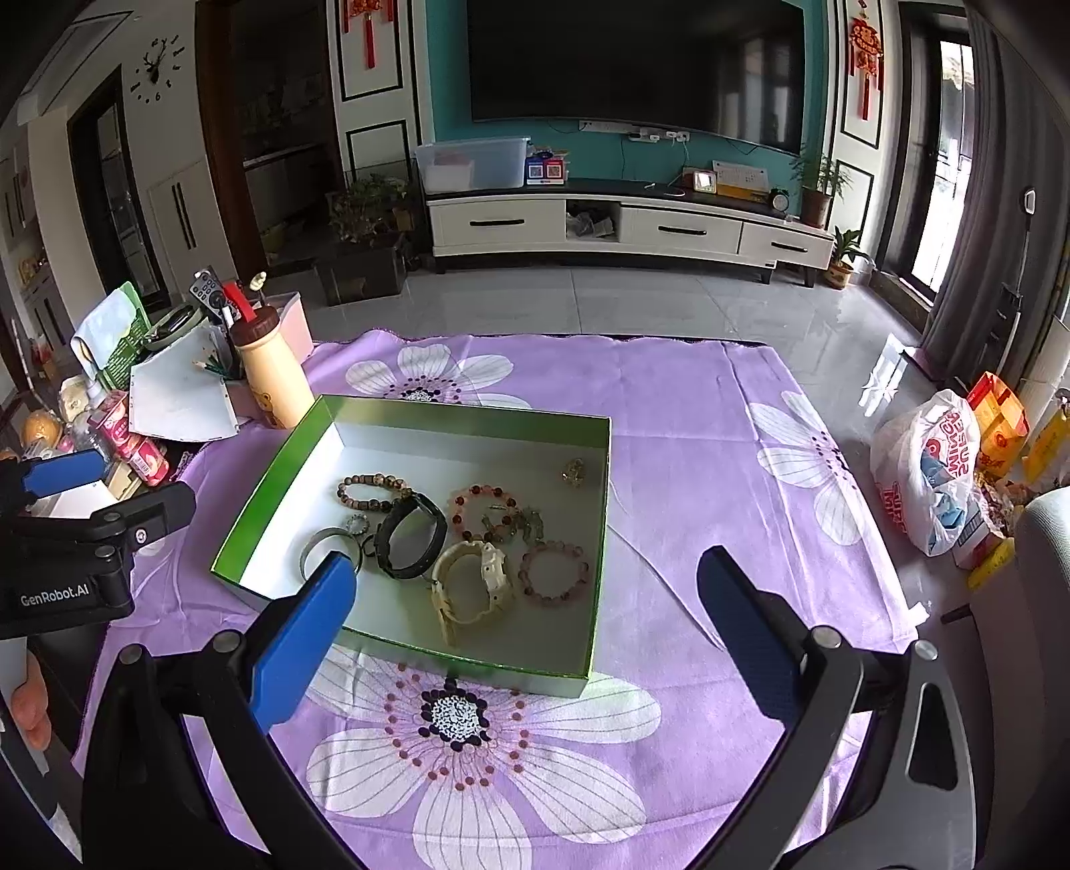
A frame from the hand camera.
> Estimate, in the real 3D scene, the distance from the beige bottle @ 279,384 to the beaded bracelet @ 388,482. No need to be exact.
around 19 centimetres
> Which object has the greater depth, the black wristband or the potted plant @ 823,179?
the potted plant
